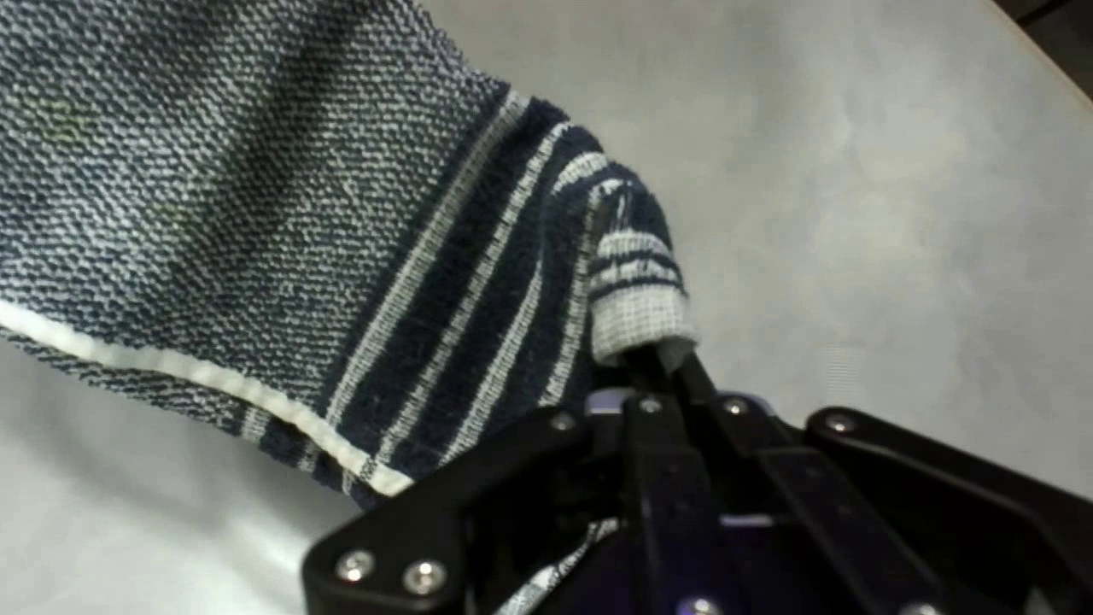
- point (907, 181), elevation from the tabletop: 0.0 inches
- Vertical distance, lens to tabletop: 10.2 inches
